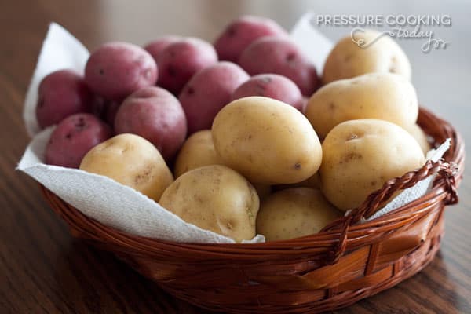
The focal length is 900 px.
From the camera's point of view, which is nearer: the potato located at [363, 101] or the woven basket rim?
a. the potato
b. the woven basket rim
b
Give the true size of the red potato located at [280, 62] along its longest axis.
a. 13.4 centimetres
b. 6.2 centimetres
b
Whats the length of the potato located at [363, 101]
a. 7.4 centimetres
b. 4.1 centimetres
a
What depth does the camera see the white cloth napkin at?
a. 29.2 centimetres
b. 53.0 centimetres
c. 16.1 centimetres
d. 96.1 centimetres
b
